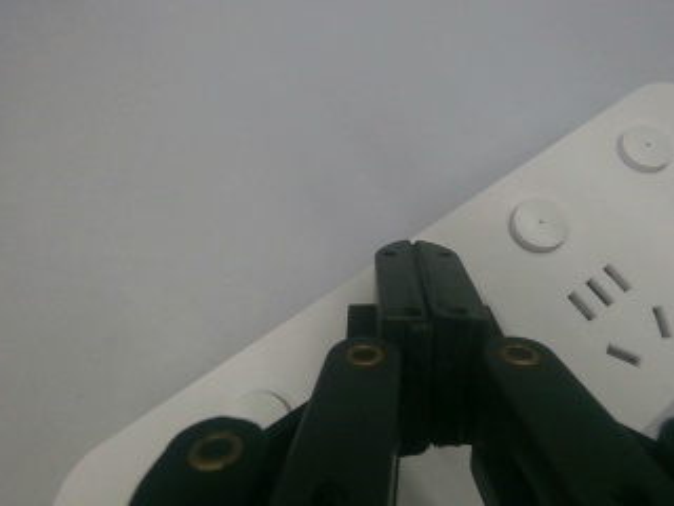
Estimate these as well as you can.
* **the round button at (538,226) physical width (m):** 0.014
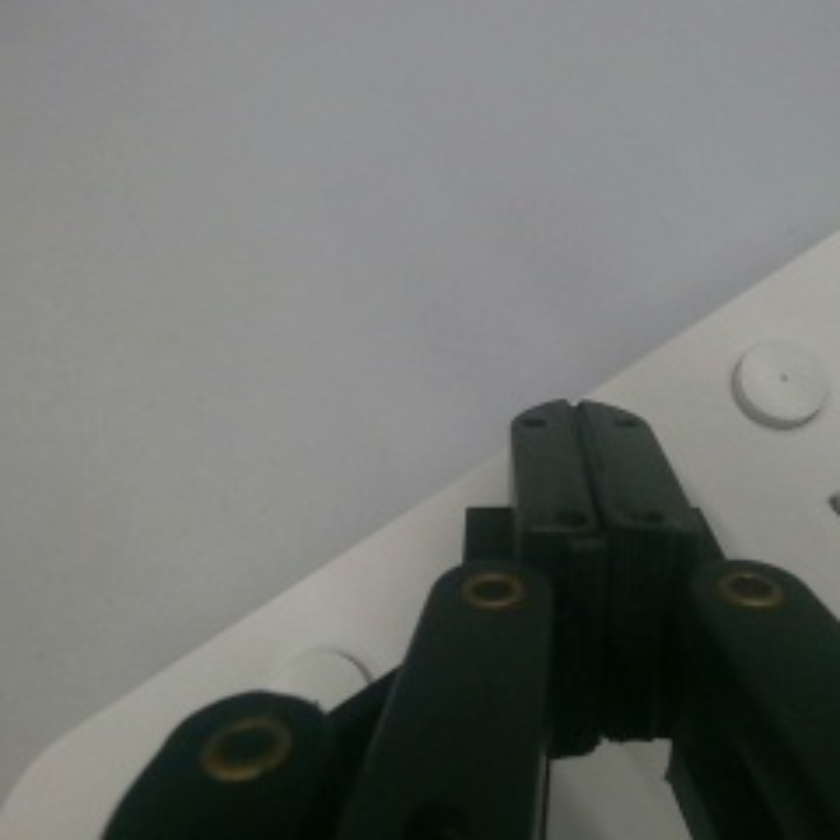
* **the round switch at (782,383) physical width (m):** 0.015
